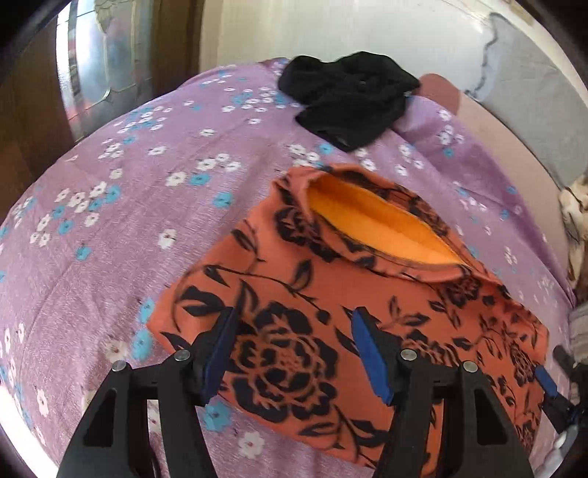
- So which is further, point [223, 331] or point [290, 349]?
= point [290, 349]
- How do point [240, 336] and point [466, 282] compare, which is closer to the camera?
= point [240, 336]
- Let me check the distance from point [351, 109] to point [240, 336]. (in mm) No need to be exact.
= 386
